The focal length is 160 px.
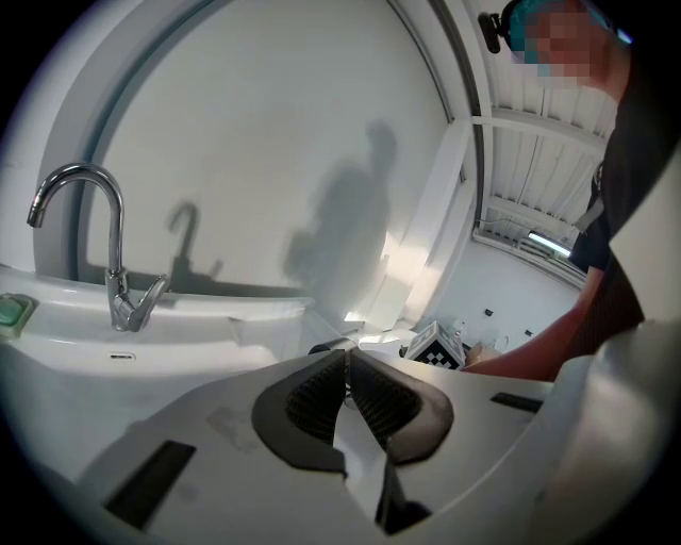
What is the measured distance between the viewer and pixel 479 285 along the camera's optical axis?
2.922m

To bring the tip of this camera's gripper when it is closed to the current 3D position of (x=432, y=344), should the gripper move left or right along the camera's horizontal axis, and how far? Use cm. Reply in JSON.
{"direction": "right", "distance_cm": 11.5}

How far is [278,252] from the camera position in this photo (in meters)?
0.535

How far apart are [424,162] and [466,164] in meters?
1.072

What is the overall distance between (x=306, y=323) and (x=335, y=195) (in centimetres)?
49.0

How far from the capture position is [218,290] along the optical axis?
1.401ft

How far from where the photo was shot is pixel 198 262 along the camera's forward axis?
358 millimetres

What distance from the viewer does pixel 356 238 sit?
0.801 metres

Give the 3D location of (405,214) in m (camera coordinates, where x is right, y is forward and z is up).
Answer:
(0.459, 1.067, 0.411)

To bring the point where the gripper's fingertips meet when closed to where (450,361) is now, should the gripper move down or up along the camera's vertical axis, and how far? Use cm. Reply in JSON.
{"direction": "down", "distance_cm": 6.7}

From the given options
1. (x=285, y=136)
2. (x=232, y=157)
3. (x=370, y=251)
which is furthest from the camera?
(x=370, y=251)

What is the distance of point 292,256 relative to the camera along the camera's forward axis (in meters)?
0.580

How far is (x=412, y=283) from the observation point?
1157 millimetres

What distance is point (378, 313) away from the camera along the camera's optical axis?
1.244m

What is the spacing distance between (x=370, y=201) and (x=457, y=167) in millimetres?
965

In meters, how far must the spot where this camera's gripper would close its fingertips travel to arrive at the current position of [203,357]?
0.317

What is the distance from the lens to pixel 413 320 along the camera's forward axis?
1.934 m

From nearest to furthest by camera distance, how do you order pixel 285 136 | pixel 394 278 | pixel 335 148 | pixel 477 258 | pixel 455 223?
pixel 285 136 → pixel 335 148 → pixel 394 278 → pixel 455 223 → pixel 477 258

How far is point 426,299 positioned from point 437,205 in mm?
1237

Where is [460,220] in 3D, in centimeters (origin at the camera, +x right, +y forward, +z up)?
(148.0, 169.2, 63.8)

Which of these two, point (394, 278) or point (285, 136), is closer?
point (285, 136)

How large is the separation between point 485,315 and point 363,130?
4.193 m

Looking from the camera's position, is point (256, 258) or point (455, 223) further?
point (455, 223)

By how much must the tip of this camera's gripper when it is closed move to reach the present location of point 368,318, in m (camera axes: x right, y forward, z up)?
(0.212, 1.161, -0.331)

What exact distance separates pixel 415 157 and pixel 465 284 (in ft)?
10.893

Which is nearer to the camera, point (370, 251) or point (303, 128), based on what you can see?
point (303, 128)

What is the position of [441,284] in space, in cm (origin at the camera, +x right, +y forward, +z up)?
(141.0, 206.6, -18.4)
